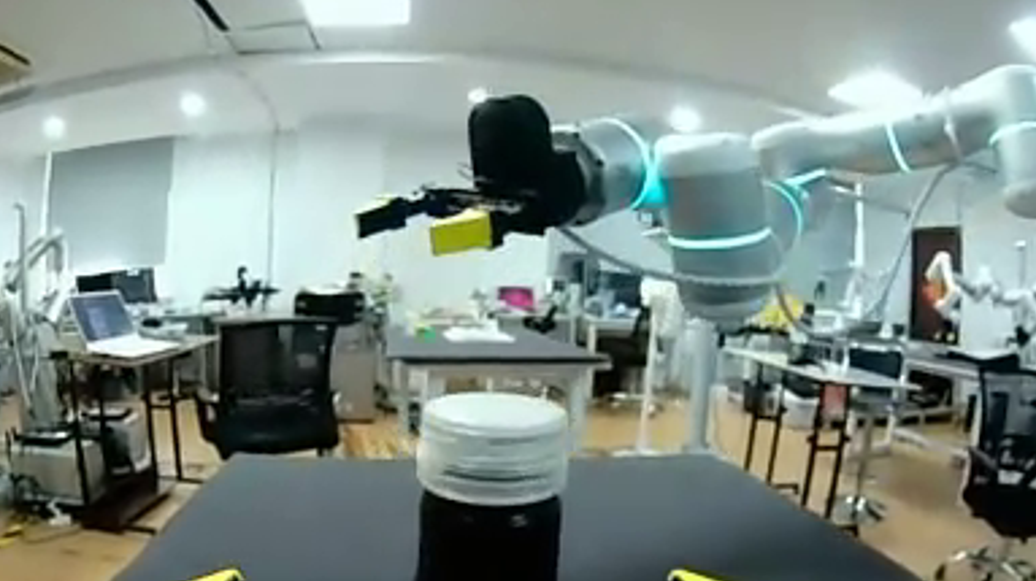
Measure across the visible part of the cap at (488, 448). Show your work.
Real span ≈ 3.9 cm
Endpoints: (417, 448), (566, 448)
Apparent span = 566 - 417 = 149 px
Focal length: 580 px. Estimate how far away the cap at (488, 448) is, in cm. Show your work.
Distance = focal length · real span / apparent span = 580 · 3.9 / 149 = 15.2 cm
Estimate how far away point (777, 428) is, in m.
2.883
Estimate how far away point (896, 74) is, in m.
2.360
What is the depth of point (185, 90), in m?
3.295
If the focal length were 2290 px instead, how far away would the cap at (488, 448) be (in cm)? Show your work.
Distance = focal length · real span / apparent span = 2290 · 3.9 / 149 = 59.9 cm
